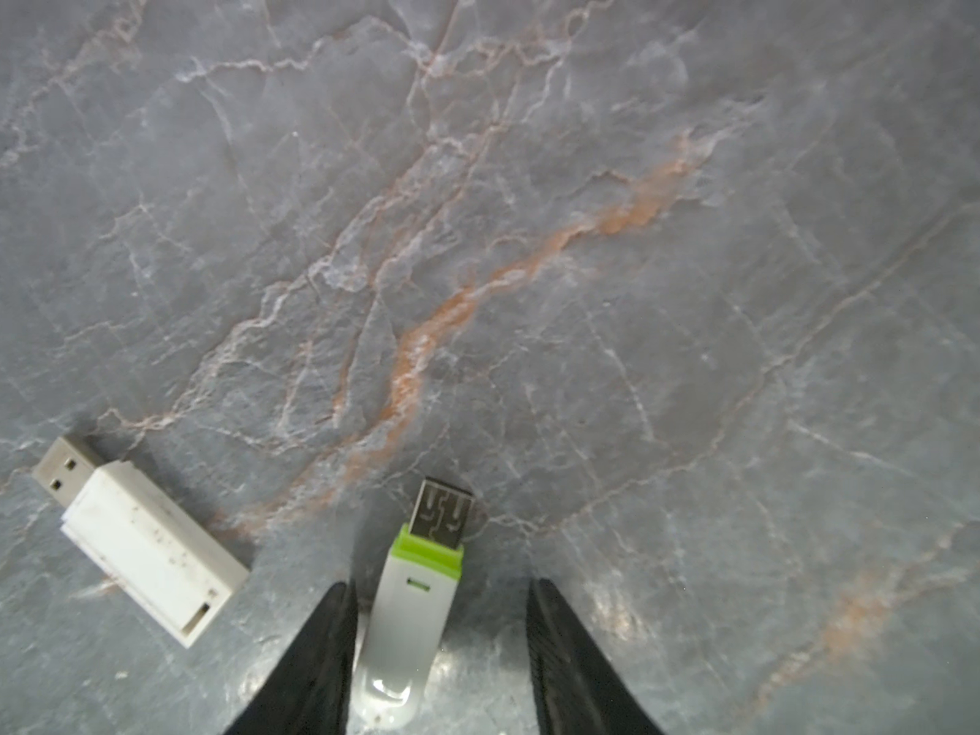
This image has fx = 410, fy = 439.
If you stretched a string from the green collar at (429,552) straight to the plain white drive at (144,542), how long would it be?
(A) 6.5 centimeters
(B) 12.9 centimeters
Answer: (A) 6.5 centimeters
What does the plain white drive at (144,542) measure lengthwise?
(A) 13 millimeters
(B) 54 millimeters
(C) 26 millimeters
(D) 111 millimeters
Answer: (B) 54 millimeters
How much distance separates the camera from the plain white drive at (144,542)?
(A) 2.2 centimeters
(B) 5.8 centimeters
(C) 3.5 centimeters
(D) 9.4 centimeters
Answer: (D) 9.4 centimeters
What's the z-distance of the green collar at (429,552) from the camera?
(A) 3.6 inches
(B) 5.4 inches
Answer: (A) 3.6 inches
